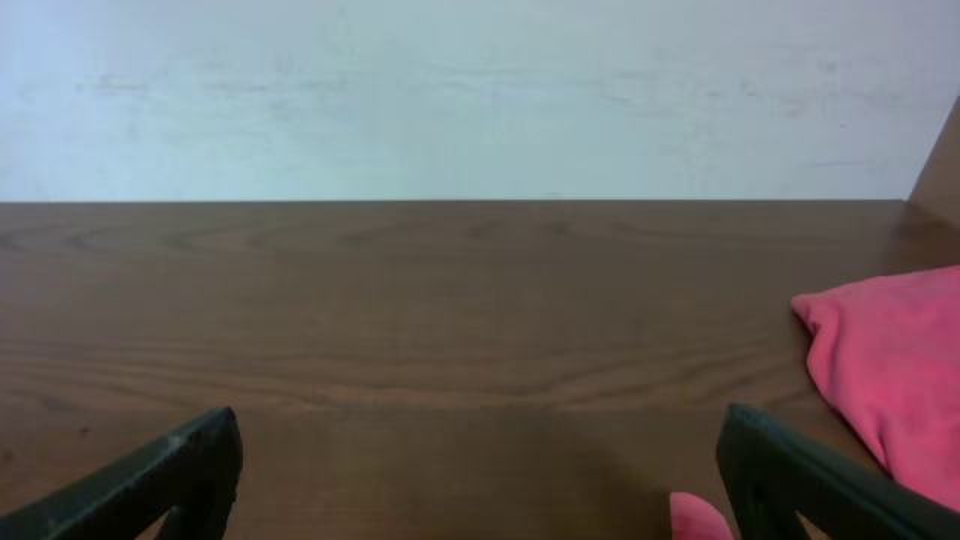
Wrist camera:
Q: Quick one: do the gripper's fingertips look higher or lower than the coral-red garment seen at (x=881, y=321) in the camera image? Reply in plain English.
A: In the camera image, the gripper's fingertips appear lower than the coral-red garment seen at (x=881, y=321).
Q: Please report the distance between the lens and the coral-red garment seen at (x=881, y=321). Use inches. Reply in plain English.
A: The z-distance from the camera to the coral-red garment seen at (x=881, y=321) is 15.0 inches.
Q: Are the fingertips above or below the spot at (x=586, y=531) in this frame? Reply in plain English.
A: The fingertips appear above the spot at (x=586, y=531) in the frame.
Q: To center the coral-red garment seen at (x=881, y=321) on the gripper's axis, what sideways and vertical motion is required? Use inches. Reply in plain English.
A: The in-plane displacement from the gripper axis to the coral-red garment seen at (x=881, y=321) amounts to 12.5 inches to the right and 4.9 inches down.
